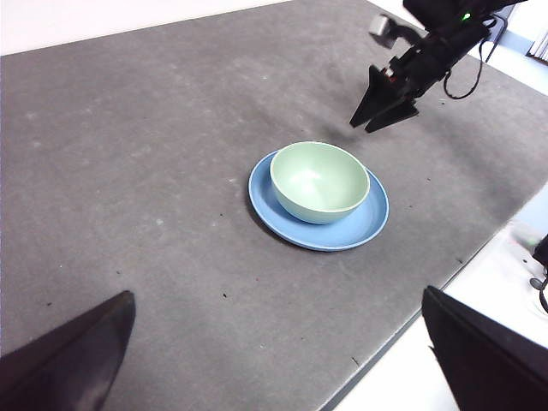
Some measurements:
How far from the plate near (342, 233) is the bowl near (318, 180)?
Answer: About 10.1 cm
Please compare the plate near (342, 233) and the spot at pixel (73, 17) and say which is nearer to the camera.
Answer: The plate near (342, 233)
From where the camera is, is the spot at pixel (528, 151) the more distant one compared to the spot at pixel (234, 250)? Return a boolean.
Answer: True
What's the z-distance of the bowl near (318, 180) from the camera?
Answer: About 58.3 cm
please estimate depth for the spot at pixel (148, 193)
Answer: About 52.9 cm
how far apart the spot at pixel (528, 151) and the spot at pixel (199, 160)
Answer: About 60.9 cm
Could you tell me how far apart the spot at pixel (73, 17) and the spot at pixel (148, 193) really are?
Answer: About 45.2 cm
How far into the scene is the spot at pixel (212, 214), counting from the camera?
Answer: About 52.1 cm
